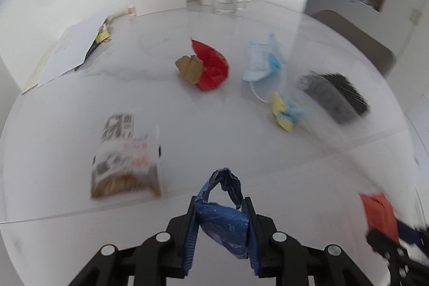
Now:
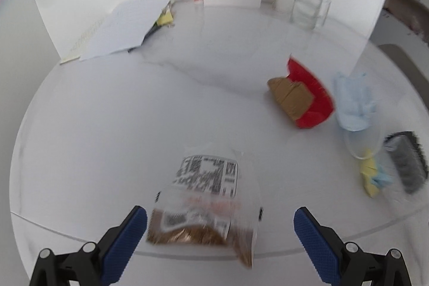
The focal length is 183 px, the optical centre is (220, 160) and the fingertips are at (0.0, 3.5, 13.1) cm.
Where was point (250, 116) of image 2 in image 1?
[163, 93]
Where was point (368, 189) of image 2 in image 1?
[281, 125]
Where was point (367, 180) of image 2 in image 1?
[277, 116]
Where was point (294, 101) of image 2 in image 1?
[191, 70]
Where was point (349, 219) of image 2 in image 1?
[263, 154]
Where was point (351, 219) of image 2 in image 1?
[266, 154]
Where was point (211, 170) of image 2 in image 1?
[115, 122]
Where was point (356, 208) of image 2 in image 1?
[270, 143]
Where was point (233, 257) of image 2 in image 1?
[152, 197]
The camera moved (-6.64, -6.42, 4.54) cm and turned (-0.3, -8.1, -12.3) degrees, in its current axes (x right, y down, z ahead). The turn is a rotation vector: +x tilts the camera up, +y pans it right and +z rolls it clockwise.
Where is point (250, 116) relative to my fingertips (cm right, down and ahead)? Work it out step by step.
In image 1: (163, 93)
Lens distortion: too large to triangulate
Depth by eye: about 22.5 cm
Right of the camera: about 3.9 cm
Down from the camera: about -5.6 cm
From the fingertips = (right, down, depth) - fingertips = (3.9, -5.6, 22.5) - (0.0, 3.5, 13.1) = (3.9, -9.1, 9.4) cm
Would the fingertips close on that exact spot? no
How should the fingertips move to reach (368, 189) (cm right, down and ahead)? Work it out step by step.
In image 1: (281, 125)
Lens distortion: too large to triangulate
Depth by eye: about 17.4 cm
Right of the camera: about 19.0 cm
Down from the camera: about 3.7 cm
From the fingertips = (right, down, depth) - fingertips = (19.0, 3.7, 17.4) - (0.0, 3.5, 13.1) = (19.0, 0.2, 4.3) cm
Would the fingertips close on that exact spot? no
